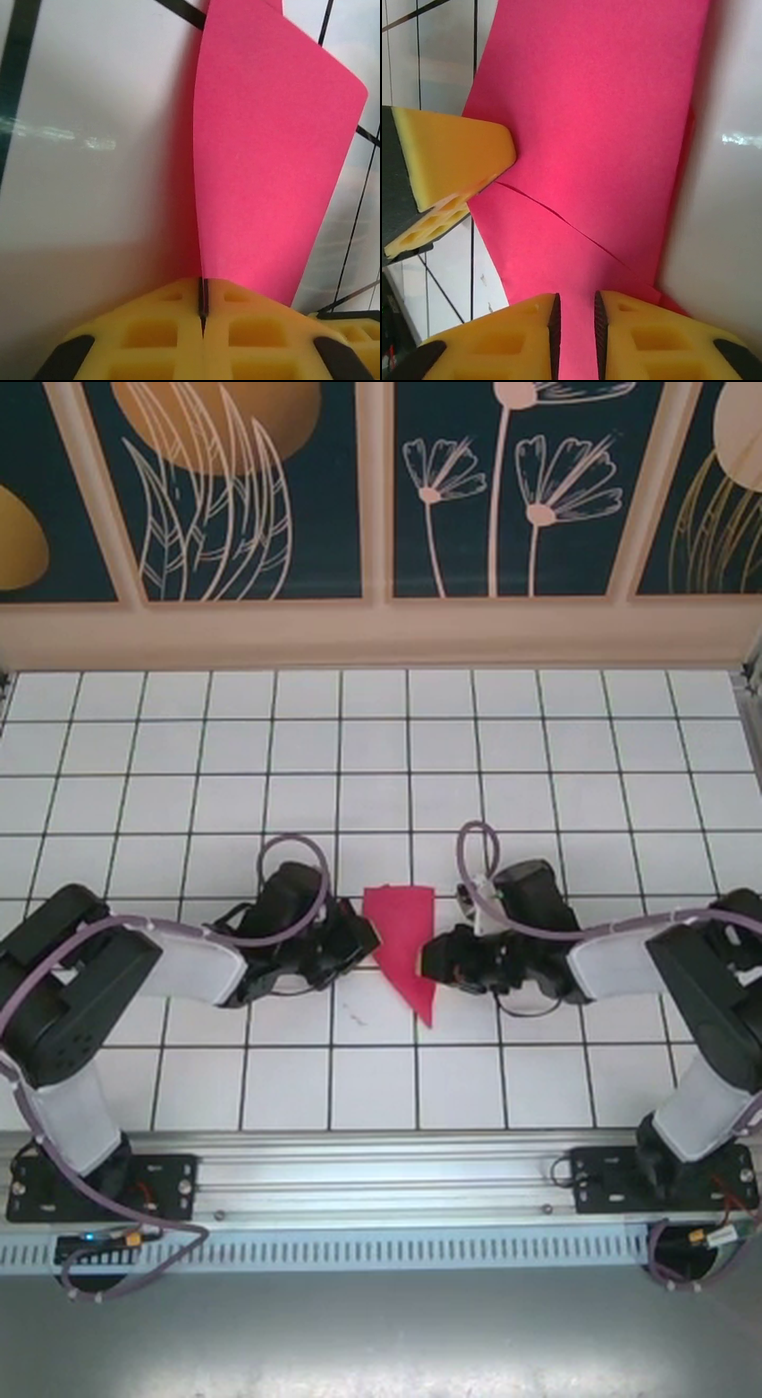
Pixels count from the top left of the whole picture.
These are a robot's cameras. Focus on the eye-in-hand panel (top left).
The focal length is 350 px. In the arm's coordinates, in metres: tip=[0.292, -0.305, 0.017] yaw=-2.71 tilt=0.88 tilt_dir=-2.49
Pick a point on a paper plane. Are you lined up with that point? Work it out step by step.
Paper plane: at (272, 156)
Where the gripper would land if lowered straight down: (182, 285)
Gap right in the image ~ 0.037 m
Gap up in the image ~ 0.030 m
Image right, in the arm's axes = (cos(yaw), sin(yaw)) = (cos(-2.71), sin(-2.71)) = (-0.908, -0.418)
Image up, in the arm's axes = (-sin(yaw), cos(yaw)) = (0.418, -0.908)
Move = gap right * image right + gap up * image up = 0.037 * (-0.908, -0.418) + 0.030 * (0.418, -0.908) = (-0.021, -0.043) m
New position = tip + move = (0.292, -0.305) + (-0.021, -0.043) = (0.271, -0.348) m
Length of the move = sqrt((-0.021)**2 + (-0.043)**2) = 0.048 m
Lined up (within 0.02 m)? 0.048 >= 0.02, so no
